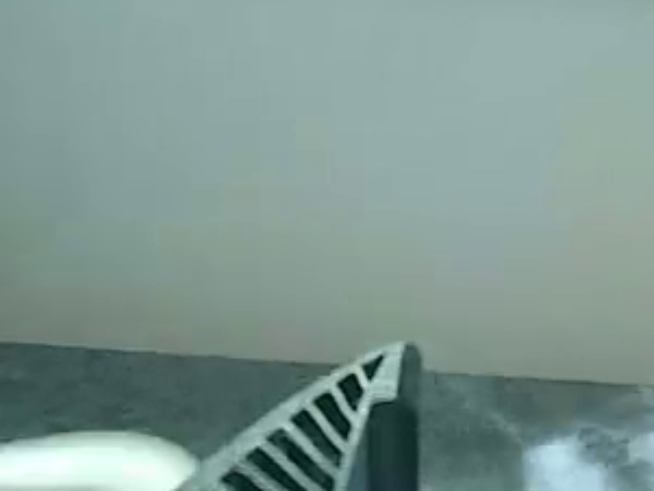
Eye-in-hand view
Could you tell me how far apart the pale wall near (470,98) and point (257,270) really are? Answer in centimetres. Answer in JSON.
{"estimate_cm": 15.0}

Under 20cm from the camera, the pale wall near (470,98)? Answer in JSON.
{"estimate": false}

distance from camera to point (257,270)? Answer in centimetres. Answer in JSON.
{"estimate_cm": 53.4}

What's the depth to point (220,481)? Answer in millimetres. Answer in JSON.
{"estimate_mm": 109}

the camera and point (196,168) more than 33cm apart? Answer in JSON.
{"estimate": true}

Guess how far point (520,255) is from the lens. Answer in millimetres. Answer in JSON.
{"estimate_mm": 495}

